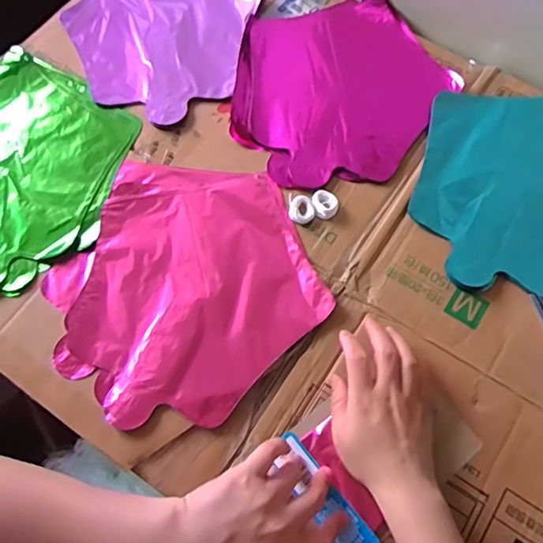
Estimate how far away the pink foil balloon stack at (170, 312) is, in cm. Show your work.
Opposite edges: (42, 293), (332, 293)
True size ≈ 27.4 cm
Apparent size = 332 - 42 = 290 px
Focal length ≈ 520 px
Depth = focal length * true size / apparent size = 520 * 27.4 / 290 = 49.1 cm
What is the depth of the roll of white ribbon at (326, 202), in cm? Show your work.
Opposite edges: (324, 189), (325, 220)
True size ≈ 3.1 cm
Apparent size = sqrt((325 - 324)^2 + (220 - 189)^2) = 31 px
Depth = focal length * true size / apparent size = 520 * 3.1 / 31 = 52.0 cm
